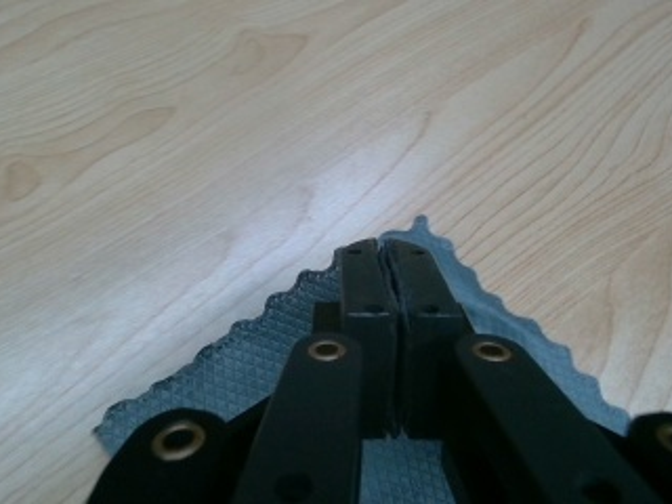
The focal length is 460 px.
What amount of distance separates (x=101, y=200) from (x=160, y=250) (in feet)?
0.093

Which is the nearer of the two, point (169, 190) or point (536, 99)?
point (169, 190)

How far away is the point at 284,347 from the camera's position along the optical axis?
0.126m

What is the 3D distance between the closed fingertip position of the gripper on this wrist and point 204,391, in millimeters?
53

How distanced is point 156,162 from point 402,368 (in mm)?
126

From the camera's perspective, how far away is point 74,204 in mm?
155

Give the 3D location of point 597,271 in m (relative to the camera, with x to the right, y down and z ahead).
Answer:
(0.099, 0.008, 0.172)

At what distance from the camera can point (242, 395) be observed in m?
0.119

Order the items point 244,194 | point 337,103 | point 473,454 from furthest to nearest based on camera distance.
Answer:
1. point 337,103
2. point 244,194
3. point 473,454

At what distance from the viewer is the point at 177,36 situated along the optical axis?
0.621ft

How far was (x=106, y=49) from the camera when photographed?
182 millimetres

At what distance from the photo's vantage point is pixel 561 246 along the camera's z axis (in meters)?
0.174

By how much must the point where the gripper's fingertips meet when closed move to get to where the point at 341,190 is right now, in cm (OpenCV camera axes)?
(-0.8, -3.1, 5.8)

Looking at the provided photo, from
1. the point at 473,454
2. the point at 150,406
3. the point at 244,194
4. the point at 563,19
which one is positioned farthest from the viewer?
the point at 563,19

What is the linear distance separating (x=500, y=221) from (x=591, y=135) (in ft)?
0.221

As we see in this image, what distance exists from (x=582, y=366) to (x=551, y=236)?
5.0 centimetres

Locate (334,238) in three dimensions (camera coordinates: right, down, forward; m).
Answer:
(0.000, -0.005, 0.163)

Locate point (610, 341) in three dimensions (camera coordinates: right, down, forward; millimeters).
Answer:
(98, 32, 162)

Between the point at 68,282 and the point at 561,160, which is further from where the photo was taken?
the point at 561,160

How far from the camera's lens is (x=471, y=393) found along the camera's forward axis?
65 mm

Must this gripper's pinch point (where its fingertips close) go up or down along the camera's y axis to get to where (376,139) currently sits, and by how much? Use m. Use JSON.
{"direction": "up", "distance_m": 0.053}

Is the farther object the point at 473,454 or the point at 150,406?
the point at 150,406

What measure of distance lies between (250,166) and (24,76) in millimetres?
94

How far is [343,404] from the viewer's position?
0.061 meters

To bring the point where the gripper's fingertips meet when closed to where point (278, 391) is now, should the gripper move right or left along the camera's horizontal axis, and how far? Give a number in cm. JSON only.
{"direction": "left", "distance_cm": 1.8}

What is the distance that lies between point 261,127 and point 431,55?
0.286 feet

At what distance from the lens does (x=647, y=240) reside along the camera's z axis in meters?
0.181
